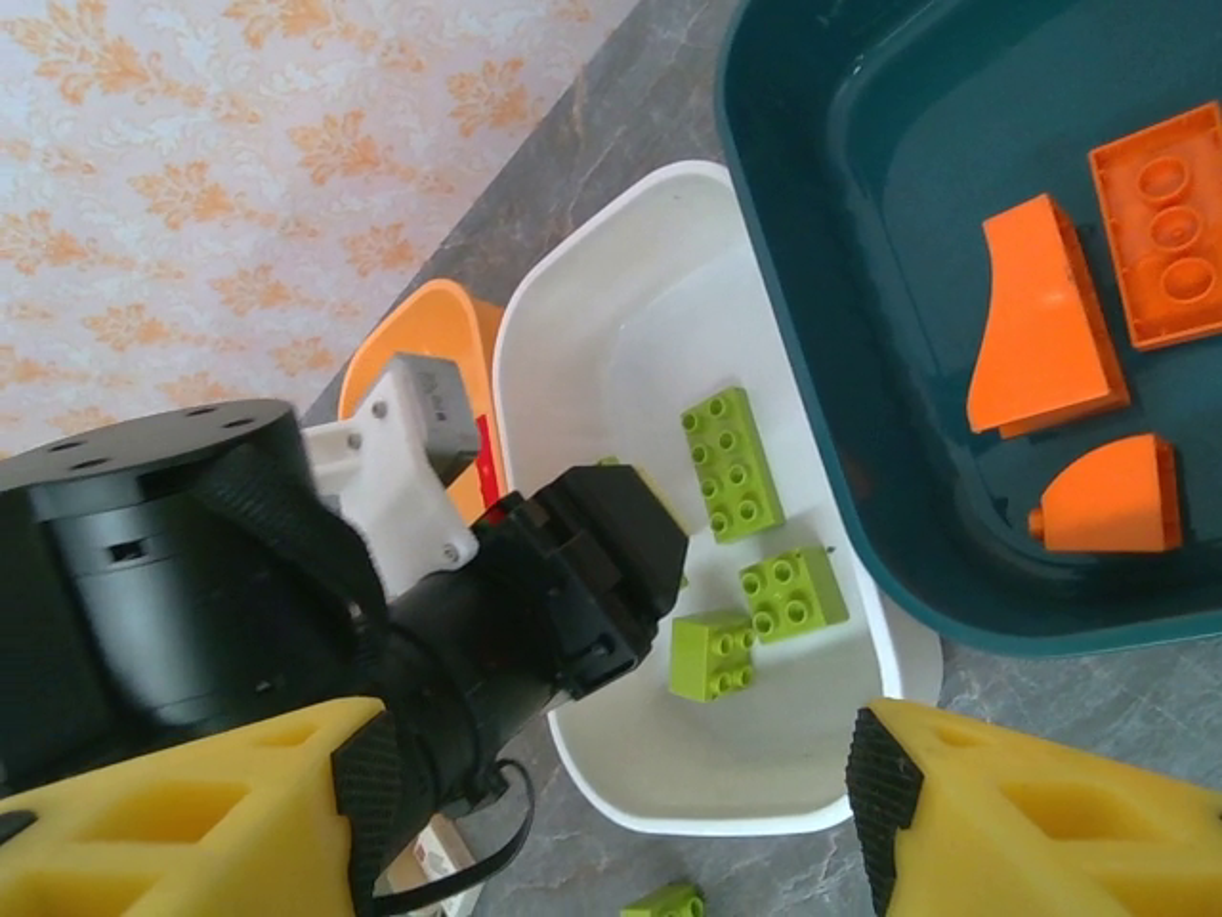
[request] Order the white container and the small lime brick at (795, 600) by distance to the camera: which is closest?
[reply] The small lime brick.
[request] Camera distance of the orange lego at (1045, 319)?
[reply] 22 cm.
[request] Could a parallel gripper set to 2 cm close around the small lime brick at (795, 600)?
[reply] No.
